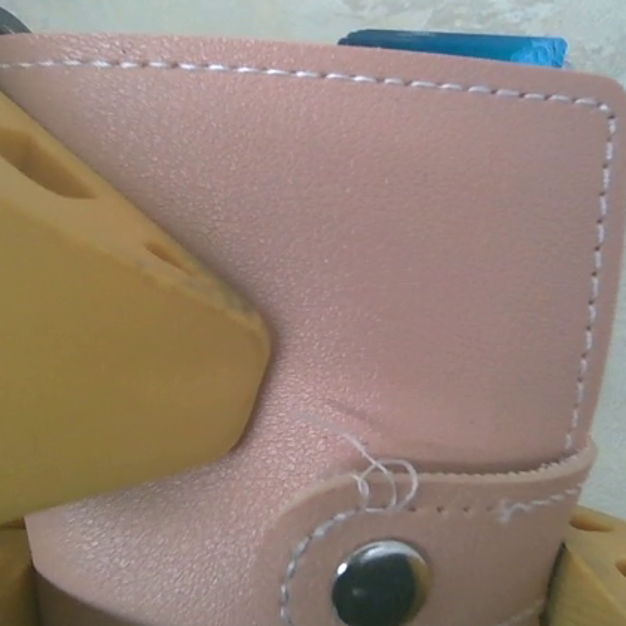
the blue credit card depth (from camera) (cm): 21.9
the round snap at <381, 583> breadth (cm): 1.0
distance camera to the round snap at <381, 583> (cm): 5.9
